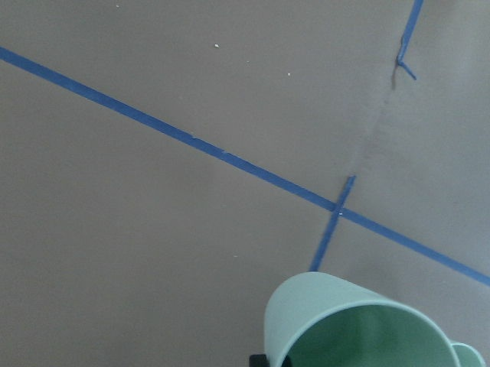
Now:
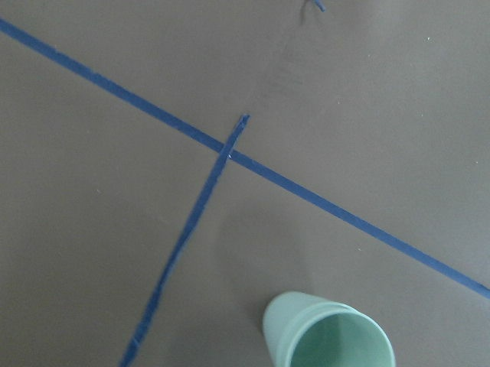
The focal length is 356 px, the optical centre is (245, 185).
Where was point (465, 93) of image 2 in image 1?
[469, 134]
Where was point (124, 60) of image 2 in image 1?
[184, 101]
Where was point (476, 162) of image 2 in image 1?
[473, 194]
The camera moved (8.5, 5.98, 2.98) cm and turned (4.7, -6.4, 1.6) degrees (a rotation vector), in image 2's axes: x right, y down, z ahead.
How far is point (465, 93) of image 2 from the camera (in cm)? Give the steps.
Same point in image 1: (469, 134)
Lens distortion: small
With the camera's turn undone = (469, 134) rotated by (-4.7, 6.4, -1.6) degrees = (525, 153)
Shift in x = 525 − 465 = 60 px
Pixels from centre = 525 − 245 = 280 px
Depth = (focal length × move right − pixels from centre × move ahead) ÷ shift = (356 × 8.5 − 280 × 2.98) ÷ 60 = (3026 − 834.4) ÷ 60 = 2191.6 ÷ 60 = 36.5 cm
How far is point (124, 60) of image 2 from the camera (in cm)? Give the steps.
Same point in image 1: (184, 101)
Lens distortion: small
With the camera's turn undone = (184, 101) rotated by (-4.7, 6.4, -1.6) degrees = (223, 133)
Shift in x = 223 − 124 = 99 px
Pixels from centre = 223 − 245 = -22 px
Depth = (focal length × move right − pixels from centre × move ahead) ÷ shift = (356 × 8.5 − (-22) × 2.98) ÷ 99 = (3026 − (-65.56)) ÷ 99 = 3091.56 ÷ 99 = 31.2 cm
